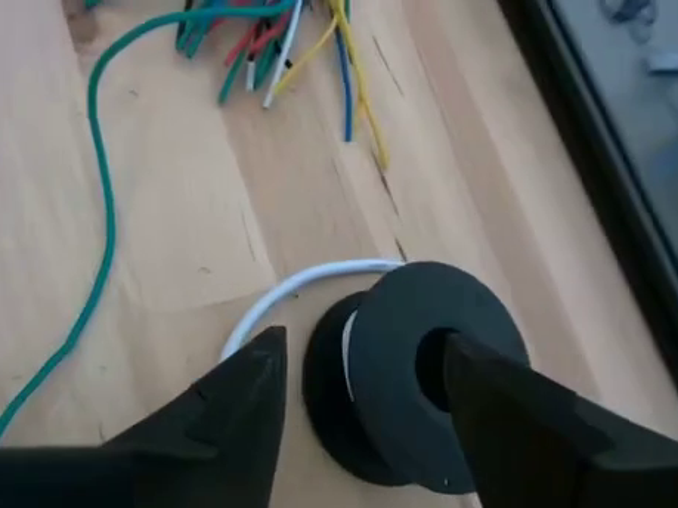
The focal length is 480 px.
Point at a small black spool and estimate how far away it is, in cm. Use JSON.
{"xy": [383, 426], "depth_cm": 12.7}
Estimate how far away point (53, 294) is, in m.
0.135
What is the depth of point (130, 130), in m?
0.159
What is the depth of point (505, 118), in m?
0.242
